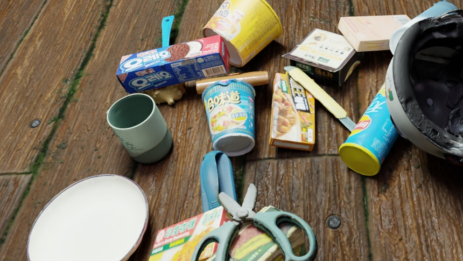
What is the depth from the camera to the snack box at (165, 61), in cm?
94.1
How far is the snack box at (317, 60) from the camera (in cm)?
95.0
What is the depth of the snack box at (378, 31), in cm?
96.1
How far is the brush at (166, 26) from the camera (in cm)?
103.5
